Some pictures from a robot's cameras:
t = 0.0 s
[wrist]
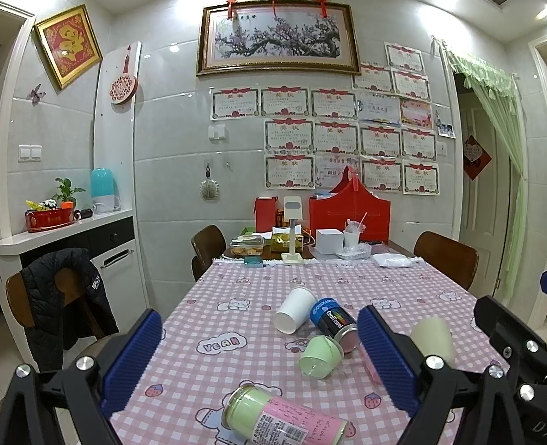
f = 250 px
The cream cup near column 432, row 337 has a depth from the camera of 30.5 centimeters.
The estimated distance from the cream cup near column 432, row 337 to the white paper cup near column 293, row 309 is 26.5 centimeters.
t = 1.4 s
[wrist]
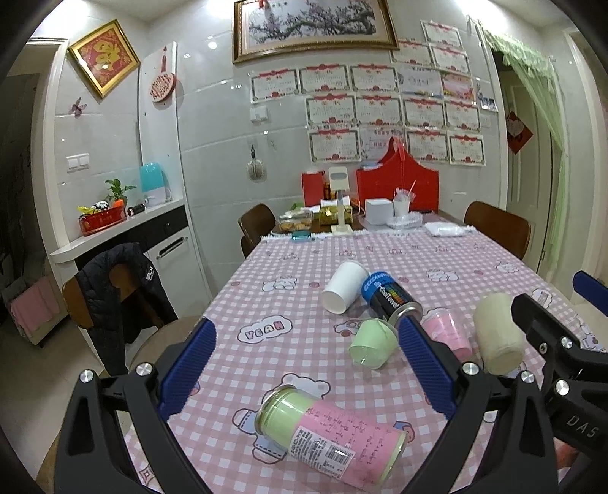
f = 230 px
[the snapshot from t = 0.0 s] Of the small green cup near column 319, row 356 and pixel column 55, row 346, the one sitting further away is pixel column 55, row 346.
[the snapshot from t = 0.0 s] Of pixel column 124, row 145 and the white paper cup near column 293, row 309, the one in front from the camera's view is the white paper cup near column 293, row 309.
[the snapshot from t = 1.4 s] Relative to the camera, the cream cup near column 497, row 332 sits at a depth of 21.2 centimeters.
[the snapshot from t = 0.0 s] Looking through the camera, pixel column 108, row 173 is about 128.0 centimeters away.
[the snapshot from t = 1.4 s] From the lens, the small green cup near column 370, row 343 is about 26.7 centimeters away.
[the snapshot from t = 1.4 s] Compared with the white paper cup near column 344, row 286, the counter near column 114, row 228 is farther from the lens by 38.3 centimeters.
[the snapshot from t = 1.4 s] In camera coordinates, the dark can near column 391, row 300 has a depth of 32.5 centimeters.
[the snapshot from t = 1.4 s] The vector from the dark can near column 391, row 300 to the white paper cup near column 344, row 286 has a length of 9.5 centimeters.
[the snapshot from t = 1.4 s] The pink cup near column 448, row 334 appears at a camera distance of 24.5 centimeters.
